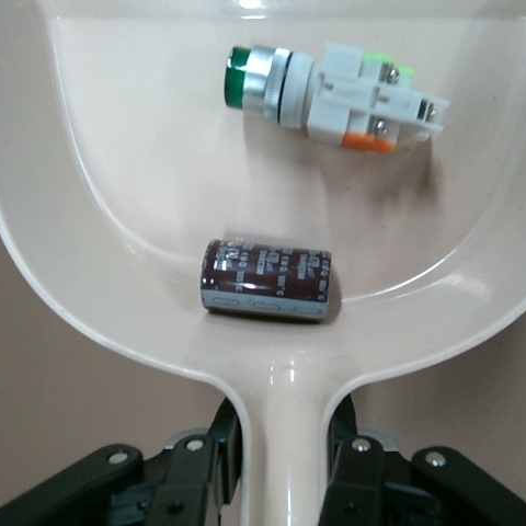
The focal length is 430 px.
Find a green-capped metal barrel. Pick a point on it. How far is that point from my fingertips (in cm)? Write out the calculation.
Where the fingertips would meet: pixel (288, 428), depth ≈ 16.4 cm
Green-capped metal barrel: pixel (259, 82), depth ≈ 17.9 cm
Forward = object depth - fingertip depth = 17.9 - 16.4 = 1.5 cm
Right of the fingertips ≈ -1.3 cm
Down from the fingertips ≈ -14.0 cm
Distance = √(forward² + right² + down²) = √(1.5² + (-1.3)² + (-14.0)²) = 14.1 cm
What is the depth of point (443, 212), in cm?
19.9
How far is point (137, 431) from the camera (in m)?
0.304
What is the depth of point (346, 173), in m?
0.203
